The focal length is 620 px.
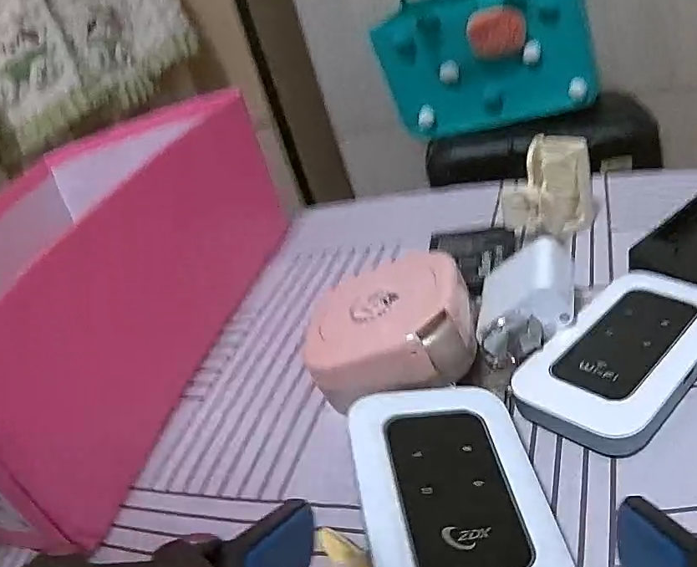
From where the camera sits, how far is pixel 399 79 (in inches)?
35.46

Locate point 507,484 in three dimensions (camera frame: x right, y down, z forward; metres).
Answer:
(0.047, 0.060, 0.176)

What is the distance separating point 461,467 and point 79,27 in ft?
3.694

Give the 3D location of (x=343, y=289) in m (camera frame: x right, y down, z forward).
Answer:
(-0.002, 0.003, 0.274)

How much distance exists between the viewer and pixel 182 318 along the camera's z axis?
0.310 metres

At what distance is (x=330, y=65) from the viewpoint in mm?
1097

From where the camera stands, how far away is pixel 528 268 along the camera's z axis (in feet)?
0.801

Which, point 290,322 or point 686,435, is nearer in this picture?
point 686,435

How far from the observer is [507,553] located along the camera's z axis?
0.508ft

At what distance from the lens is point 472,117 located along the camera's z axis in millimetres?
908

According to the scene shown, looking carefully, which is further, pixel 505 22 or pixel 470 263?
pixel 505 22

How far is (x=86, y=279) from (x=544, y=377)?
19.2 centimetres

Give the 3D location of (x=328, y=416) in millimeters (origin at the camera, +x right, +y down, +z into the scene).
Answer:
(-9, 55, 255)

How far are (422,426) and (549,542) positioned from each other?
0.191ft

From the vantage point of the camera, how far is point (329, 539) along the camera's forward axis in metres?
0.188

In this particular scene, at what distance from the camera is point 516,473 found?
17.9 cm

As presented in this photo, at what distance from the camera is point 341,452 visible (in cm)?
23.4

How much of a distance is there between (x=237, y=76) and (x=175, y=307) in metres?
1.108

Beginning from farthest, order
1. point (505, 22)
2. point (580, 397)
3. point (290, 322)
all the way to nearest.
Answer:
point (505, 22)
point (290, 322)
point (580, 397)

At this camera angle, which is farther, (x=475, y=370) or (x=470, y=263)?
(x=470, y=263)

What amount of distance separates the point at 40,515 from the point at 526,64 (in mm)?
831

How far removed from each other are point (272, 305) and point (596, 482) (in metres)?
0.222

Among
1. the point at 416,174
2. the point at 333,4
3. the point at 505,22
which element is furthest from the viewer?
the point at 416,174
